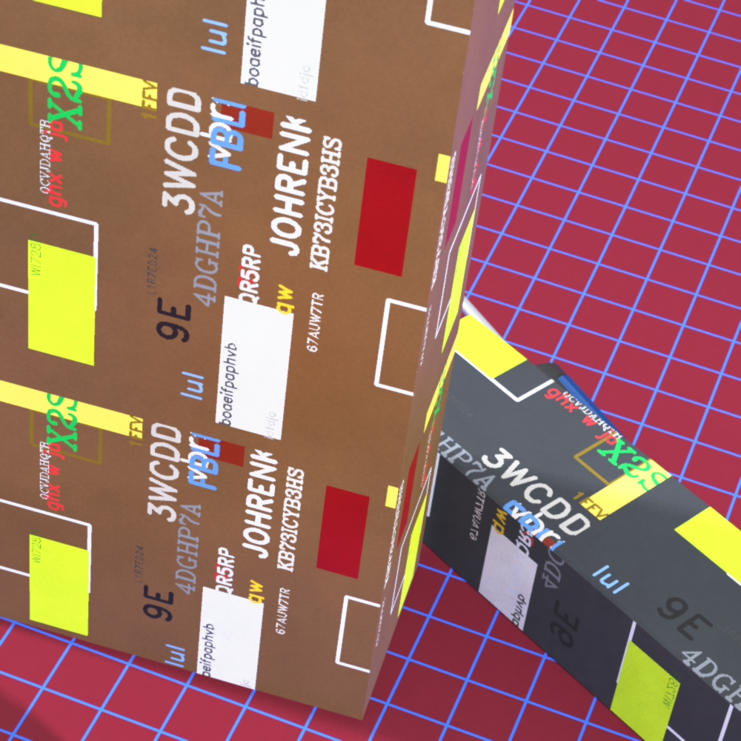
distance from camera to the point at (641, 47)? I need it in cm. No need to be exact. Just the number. 79
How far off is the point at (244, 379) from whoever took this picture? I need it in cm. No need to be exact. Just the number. 49
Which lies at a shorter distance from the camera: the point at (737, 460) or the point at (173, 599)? point at (173, 599)
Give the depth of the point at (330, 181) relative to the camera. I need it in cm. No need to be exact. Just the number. 45
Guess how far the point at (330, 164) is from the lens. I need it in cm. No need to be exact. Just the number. 45
